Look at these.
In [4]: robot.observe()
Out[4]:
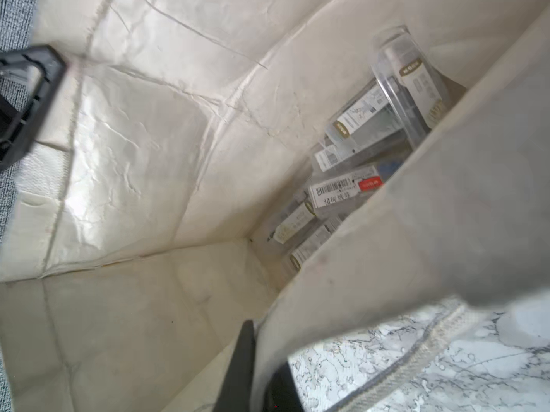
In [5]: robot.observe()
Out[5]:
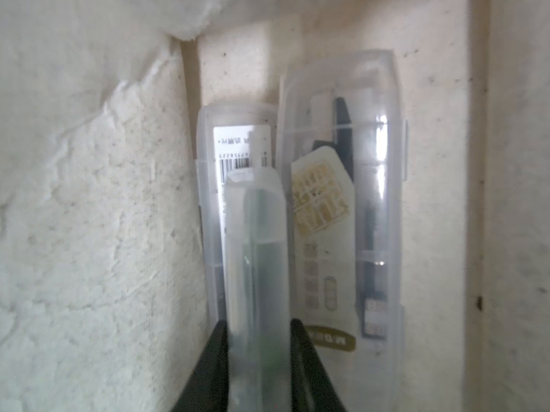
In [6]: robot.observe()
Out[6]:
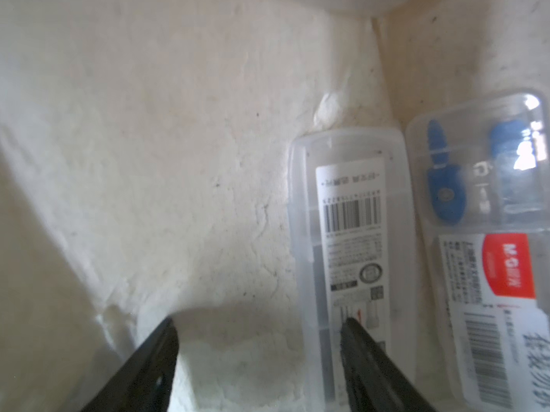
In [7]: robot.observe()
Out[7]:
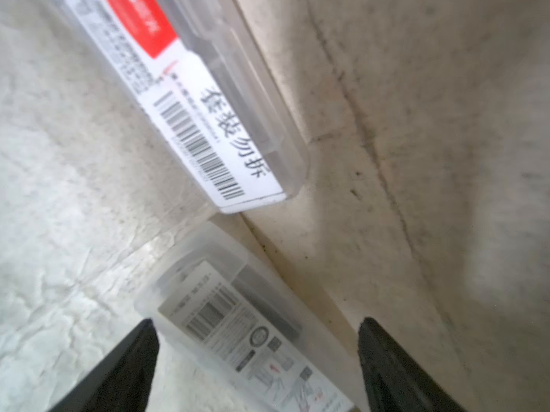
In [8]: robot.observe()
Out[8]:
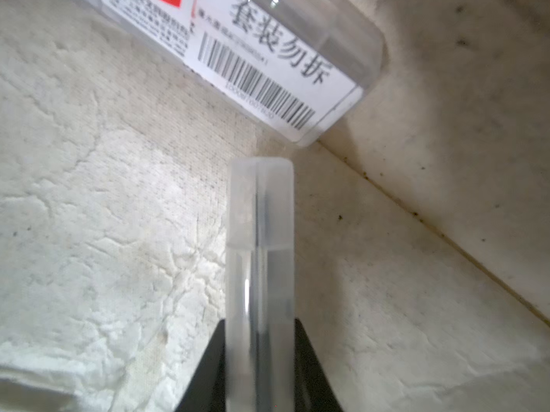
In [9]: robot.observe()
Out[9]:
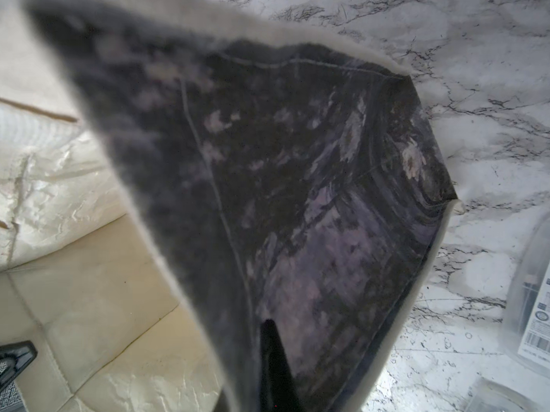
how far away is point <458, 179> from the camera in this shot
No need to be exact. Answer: 311mm.
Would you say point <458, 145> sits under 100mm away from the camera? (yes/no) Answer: No.
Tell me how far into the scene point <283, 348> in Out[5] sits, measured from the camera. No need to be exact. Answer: 82mm.
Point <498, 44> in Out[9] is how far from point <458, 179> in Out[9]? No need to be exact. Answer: 149mm.
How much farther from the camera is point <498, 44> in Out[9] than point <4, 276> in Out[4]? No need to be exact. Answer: 132mm.
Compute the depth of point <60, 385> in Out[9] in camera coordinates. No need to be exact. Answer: 211mm.
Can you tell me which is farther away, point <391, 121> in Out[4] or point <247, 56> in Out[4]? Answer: Point <391, 121> in Out[4].
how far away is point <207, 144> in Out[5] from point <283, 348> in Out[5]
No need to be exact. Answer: 67mm.
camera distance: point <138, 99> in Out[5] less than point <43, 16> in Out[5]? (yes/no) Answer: No.
